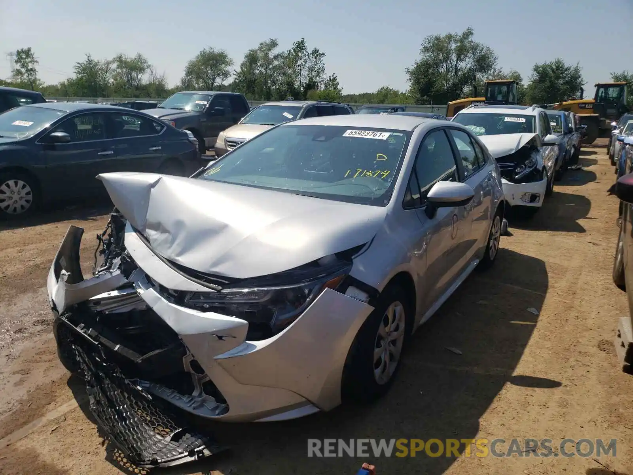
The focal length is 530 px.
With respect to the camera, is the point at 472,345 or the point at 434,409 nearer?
the point at 434,409

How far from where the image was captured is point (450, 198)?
357 cm

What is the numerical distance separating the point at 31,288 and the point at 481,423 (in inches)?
165

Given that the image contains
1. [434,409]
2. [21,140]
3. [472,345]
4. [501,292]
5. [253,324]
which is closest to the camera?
[253,324]

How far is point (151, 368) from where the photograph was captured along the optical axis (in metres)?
2.73

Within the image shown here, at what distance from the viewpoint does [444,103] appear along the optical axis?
57.1m

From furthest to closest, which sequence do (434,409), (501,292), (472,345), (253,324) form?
(501,292) → (472,345) → (434,409) → (253,324)

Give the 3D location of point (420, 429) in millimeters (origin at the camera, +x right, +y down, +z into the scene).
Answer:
(608, 1120, 3068)

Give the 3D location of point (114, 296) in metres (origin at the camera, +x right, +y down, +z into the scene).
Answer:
(-1.15, 0.34, 3.00)

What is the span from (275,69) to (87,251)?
54097 millimetres

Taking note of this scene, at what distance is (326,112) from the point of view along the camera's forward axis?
13.7 metres

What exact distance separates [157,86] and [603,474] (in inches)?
2709

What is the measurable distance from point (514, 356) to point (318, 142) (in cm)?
223

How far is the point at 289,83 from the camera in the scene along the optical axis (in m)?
52.8

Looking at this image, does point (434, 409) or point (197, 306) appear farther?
point (434, 409)

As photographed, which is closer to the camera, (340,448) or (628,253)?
(340,448)

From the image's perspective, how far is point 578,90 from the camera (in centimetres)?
5391

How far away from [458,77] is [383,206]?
198 feet

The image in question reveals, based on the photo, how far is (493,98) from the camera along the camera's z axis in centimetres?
2817

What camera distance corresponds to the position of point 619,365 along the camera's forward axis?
3.86 metres

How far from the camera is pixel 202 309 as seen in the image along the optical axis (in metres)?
2.62

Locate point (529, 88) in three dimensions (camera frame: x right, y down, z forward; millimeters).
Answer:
(23023, -16110, 56781)

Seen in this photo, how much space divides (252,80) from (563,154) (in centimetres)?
4789
